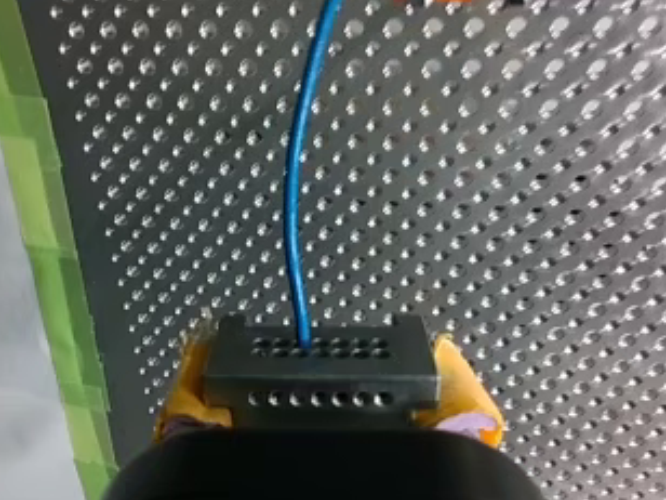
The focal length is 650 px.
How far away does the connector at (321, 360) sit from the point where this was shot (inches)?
4.9in.

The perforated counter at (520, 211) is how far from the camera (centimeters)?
36.9cm.

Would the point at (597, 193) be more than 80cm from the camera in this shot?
No.

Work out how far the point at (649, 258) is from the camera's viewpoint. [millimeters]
368mm.

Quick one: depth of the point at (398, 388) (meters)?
0.119m.

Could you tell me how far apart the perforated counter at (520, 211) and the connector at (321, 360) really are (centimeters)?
27.1cm.

